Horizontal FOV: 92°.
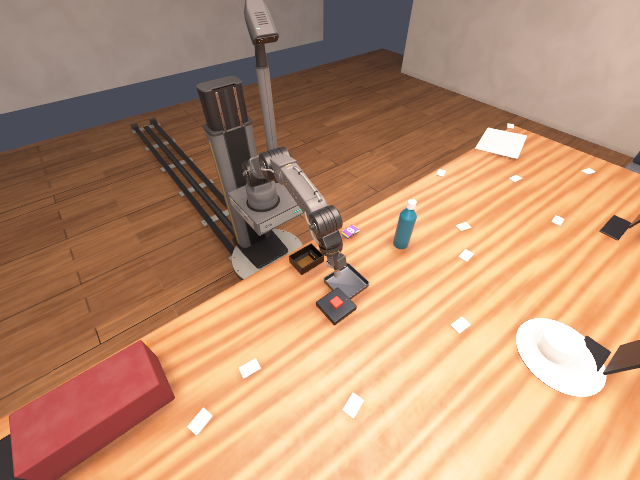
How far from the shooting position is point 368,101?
392.2 cm

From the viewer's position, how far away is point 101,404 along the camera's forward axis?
0.729 metres

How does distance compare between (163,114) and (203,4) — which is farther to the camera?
(203,4)

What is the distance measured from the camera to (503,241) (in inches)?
49.16

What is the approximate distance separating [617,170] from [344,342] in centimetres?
172.5

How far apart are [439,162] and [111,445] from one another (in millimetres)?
3034

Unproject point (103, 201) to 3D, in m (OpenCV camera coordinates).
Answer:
(-1.811, -0.322, 2.579)

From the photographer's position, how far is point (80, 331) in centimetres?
178.0

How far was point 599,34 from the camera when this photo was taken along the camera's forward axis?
281.9cm

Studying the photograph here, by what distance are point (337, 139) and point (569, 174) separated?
2149 millimetres

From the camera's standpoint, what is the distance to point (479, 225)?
1312mm

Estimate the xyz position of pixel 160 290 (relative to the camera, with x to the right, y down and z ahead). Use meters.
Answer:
(-1.020, 0.323, 1.971)

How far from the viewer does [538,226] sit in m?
1.307

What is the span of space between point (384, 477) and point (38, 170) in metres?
3.734

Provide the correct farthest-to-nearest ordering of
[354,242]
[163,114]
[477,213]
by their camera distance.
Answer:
[163,114], [477,213], [354,242]

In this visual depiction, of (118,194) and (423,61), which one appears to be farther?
(423,61)

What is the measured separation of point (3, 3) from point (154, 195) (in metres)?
2.911

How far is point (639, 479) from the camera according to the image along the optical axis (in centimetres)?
72.5

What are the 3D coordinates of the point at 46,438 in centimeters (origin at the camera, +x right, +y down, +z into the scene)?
(-60.5, 43.9, 68.2)

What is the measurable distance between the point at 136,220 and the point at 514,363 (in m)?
2.570

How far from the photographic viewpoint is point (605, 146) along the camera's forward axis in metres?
3.146

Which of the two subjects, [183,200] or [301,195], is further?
[183,200]

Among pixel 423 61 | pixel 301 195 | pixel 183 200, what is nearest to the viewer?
pixel 301 195
